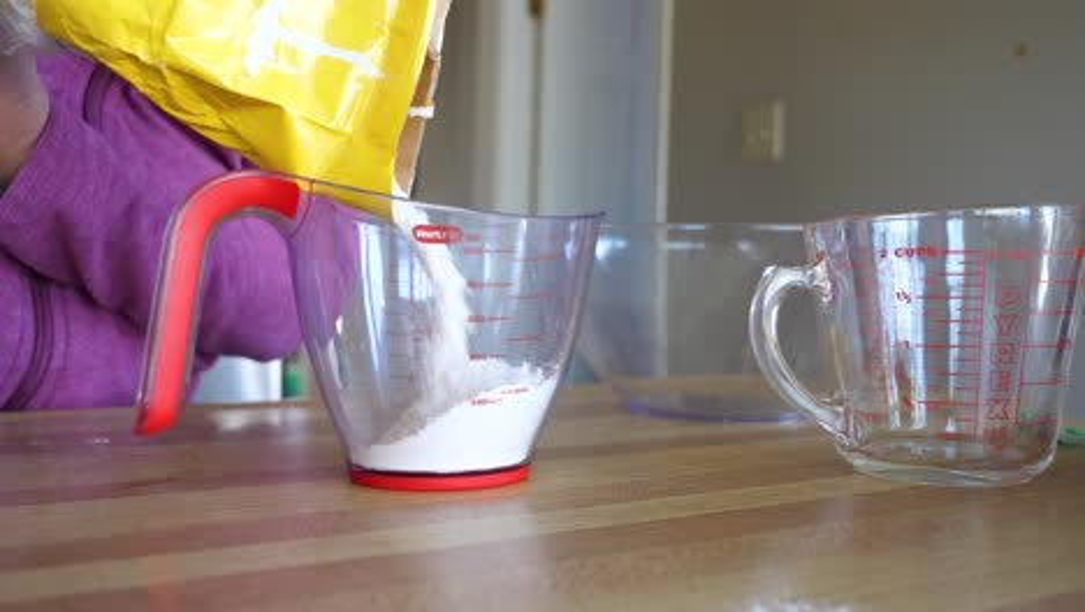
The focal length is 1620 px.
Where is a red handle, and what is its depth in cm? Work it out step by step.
Position in the image: (186, 283)
Edge pixels: (135, 430), (244, 172)
Apparent size = √((244 - 135)² + (430 - 172)²) = 280 px
True size ≈ 11.2 cm
Distance from the camera = focal length · true size / apparent size = 1620 · 11.2 / 280 = 64.8 cm
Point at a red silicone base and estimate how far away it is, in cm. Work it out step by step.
Position in the image: (439, 478)
Edge pixels: (351, 481), (527, 476)
Apparent size = √((527 - 351)² + (481 - 476)²) = 176 px
True size ≈ 7.5 cm
Distance from the camera = focal length · true size / apparent size = 1620 · 7.5 / 176 = 69.0 cm
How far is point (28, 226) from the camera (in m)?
0.911
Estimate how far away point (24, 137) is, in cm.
86.3
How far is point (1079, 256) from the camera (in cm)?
71.3
